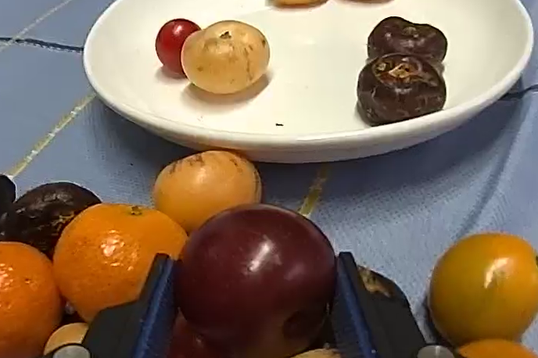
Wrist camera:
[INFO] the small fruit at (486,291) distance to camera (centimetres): 12.1
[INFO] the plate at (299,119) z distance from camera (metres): 0.229
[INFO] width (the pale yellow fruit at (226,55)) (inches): 1.7
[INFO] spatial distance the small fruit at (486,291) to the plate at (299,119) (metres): 0.128
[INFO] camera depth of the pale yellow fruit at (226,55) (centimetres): 23.1
